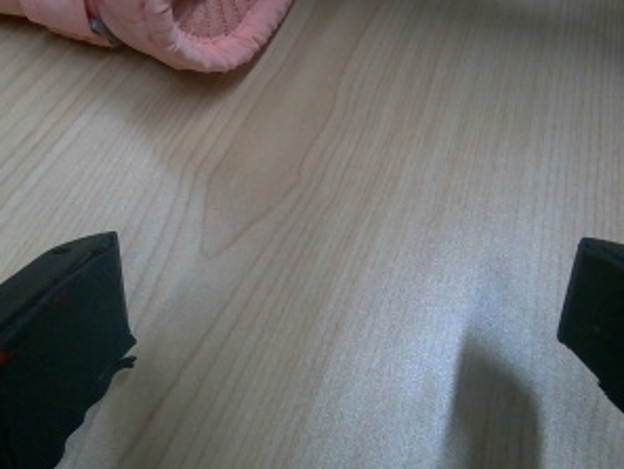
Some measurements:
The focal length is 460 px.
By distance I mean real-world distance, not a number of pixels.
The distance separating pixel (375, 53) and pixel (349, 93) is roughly 2 cm.
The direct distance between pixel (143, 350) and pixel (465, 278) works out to 8 cm.
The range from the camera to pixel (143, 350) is 10 cm.
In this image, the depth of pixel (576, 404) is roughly 10 cm.
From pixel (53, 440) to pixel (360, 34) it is 15 cm.
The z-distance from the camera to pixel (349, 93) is 15 cm.
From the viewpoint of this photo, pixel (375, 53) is 16 cm away.
